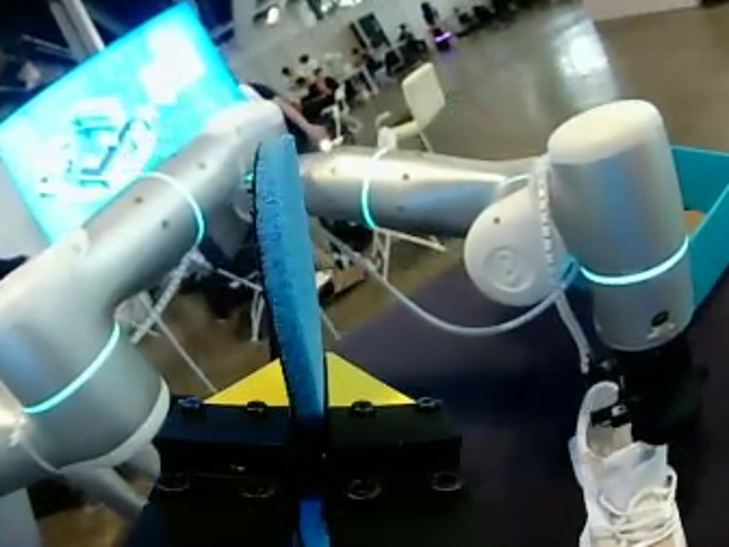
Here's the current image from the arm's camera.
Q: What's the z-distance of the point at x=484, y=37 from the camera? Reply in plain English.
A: It's 6.30 meters away.
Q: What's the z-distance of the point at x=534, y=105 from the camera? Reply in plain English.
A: It's 3.85 meters away.
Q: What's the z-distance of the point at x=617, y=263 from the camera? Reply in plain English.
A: It's 0.30 meters away.
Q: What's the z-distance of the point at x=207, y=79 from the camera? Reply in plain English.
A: It's 1.57 meters away.
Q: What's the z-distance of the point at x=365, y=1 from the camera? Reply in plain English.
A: It's 6.27 meters away.
